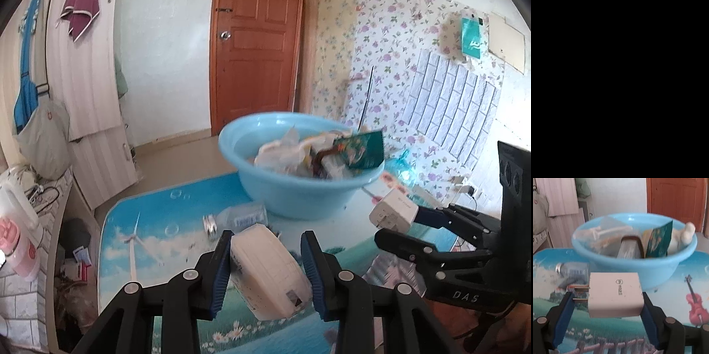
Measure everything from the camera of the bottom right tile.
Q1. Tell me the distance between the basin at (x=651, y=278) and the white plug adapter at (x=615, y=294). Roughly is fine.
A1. Approximately 12 cm.

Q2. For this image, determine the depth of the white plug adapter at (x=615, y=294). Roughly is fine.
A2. About 10 cm from the camera.

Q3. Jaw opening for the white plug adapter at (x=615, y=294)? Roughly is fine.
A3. The white plug adapter at (x=615, y=294): about 4 cm.

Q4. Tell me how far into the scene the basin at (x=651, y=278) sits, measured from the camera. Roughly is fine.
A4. That's 21 cm.

